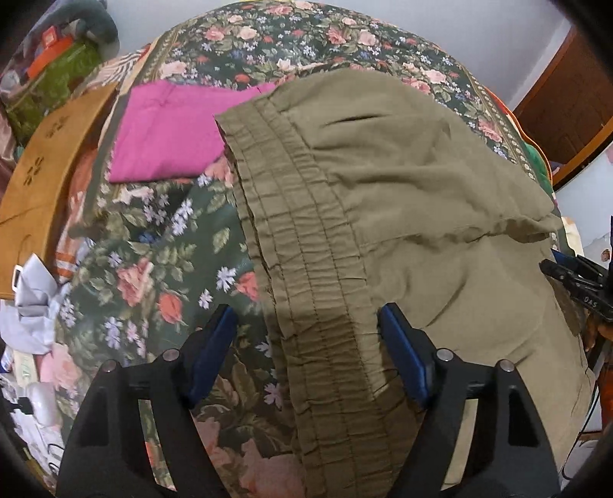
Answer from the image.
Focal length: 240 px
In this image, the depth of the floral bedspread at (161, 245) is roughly 14.4 cm.
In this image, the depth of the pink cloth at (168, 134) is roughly 22.9 cm.
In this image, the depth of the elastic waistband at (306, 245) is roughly 12.4 cm.
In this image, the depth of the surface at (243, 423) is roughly 9.4 cm.
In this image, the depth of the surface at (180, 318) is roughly 12.4 cm.
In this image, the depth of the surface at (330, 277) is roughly 11.8 cm.
